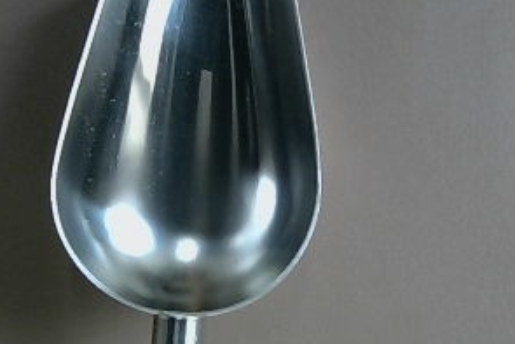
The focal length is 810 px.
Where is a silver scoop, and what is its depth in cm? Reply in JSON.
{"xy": [180, 189], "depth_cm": 28.8}
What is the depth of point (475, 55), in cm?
33.1
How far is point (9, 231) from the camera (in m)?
0.330
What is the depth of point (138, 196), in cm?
28.6
